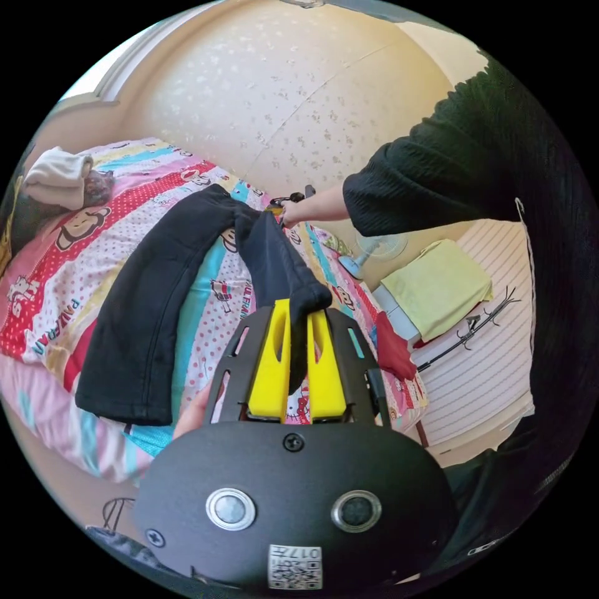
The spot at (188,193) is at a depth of 0.64 metres.
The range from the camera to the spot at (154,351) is 0.24 metres.
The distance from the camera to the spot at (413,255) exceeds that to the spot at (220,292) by 1.93 metres.
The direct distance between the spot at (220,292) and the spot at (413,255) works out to 2.87 metres.
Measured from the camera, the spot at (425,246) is 2.30 metres away.
